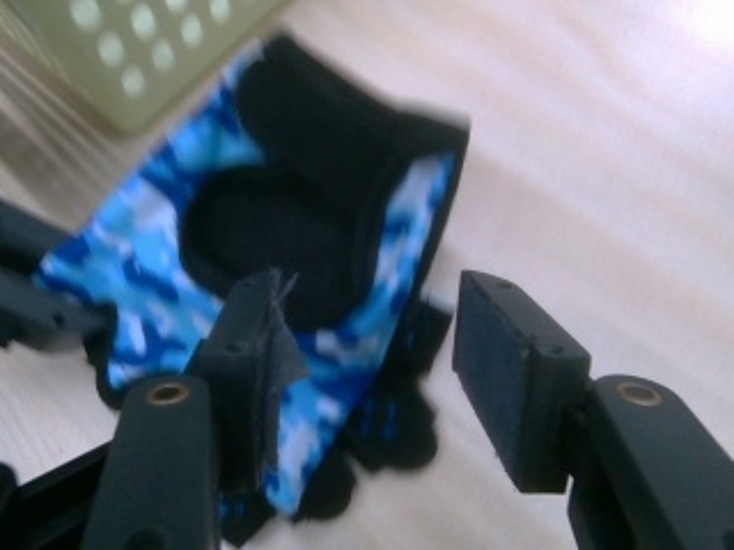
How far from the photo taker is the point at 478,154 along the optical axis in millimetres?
178

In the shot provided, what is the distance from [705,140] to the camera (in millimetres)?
173

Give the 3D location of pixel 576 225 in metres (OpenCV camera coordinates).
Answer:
(0.067, -0.016, 0.165)

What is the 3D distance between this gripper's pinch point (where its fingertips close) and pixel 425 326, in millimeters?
45

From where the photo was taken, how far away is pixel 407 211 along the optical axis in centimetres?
12.6

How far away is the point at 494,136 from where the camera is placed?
7.11 inches

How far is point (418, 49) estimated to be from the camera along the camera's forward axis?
19.9 centimetres

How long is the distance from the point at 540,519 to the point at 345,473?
5.3cm

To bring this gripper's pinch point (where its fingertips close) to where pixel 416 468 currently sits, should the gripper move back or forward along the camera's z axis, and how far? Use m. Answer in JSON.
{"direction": "forward", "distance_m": 0.028}

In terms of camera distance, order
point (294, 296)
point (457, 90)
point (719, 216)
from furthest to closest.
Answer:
1. point (457, 90)
2. point (719, 216)
3. point (294, 296)

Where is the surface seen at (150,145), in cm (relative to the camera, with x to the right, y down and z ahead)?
(-8.8, -5.2, 19.4)

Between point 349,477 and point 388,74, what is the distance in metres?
0.15

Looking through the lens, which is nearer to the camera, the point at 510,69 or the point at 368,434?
the point at 368,434

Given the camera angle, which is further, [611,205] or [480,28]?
[480,28]

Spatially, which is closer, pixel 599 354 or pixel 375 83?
pixel 599 354

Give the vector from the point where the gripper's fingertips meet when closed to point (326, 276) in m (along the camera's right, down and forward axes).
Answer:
(-0.009, -0.006, 0.009)

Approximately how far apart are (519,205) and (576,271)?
0.03m

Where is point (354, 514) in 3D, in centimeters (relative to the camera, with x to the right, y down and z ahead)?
(-0.4, 6.6, 13.8)

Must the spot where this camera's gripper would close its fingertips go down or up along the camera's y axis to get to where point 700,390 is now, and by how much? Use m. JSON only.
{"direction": "down", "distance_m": 0.025}

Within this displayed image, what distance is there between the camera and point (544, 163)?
17.5 centimetres

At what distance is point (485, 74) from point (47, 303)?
167 mm

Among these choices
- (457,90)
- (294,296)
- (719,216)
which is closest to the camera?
(294,296)

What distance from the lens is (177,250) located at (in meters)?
0.13

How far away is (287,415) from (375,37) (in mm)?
156

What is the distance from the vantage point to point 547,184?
17.2cm

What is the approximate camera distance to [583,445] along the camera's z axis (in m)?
0.07

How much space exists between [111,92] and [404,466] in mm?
162
